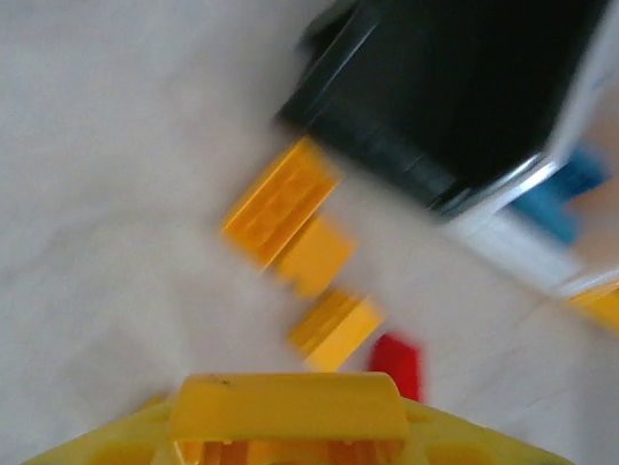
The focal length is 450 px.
The yellow brick near [287, 414] sits 6.5 centimeters from the camera.
The distance from the camera to the spot at pixel [369, 180] is 28.6 centimeters.
From the viewpoint of this photo, the spot at pixel [42, 330] is 21.6 centimeters away.
The 3D distance between the spot at pixel [580, 1] and the yellow brick near [287, 414] comes to 27.9 centimeters.
The spot at pixel [514, 404] is at a depth of 36.2 centimeters.
